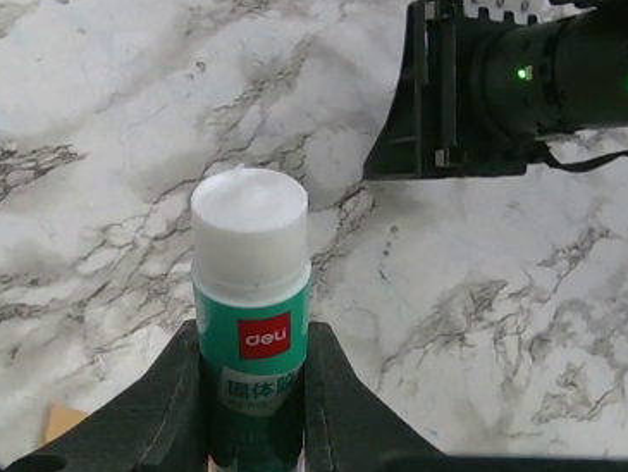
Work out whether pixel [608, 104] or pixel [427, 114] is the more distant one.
Pixel [427, 114].
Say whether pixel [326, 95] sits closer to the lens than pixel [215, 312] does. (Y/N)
N.
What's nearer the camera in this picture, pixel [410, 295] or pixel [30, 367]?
Pixel [30, 367].
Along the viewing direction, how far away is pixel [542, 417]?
18.6 inches.
